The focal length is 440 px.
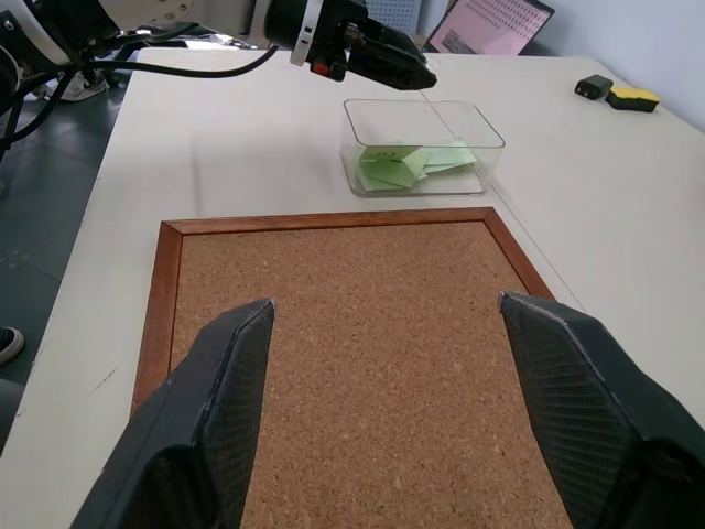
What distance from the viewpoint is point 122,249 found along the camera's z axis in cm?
32.9

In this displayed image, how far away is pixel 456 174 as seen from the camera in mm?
457

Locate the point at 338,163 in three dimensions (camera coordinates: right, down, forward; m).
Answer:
(-0.009, -0.105, 0.448)

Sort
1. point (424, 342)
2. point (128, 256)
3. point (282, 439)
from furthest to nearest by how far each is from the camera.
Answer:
point (128, 256) → point (424, 342) → point (282, 439)

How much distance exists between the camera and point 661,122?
0.618 metres

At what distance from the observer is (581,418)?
0.225ft

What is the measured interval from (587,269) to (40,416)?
405 millimetres

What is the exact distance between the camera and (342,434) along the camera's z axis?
235 millimetres

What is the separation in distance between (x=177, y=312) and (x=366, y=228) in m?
0.162

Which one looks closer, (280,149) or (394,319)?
(394,319)

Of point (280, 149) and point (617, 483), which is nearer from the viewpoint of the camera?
point (617, 483)

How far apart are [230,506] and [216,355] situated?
24 millimetres

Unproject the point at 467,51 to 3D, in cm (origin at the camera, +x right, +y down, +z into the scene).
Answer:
(26.5, -47.4, 95.1)

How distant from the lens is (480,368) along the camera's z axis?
27.5cm

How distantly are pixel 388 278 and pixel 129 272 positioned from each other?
7.42 inches

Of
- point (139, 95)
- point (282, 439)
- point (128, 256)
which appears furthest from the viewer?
point (139, 95)

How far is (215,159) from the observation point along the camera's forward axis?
0.429m

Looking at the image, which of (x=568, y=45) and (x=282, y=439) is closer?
(x=282, y=439)

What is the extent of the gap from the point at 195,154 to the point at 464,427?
35.1cm

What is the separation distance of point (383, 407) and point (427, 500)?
0.053 meters

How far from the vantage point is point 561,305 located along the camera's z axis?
0.284 feet

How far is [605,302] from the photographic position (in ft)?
1.127

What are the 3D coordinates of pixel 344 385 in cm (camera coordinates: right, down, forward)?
(-0.2, 7.0, 25.7)
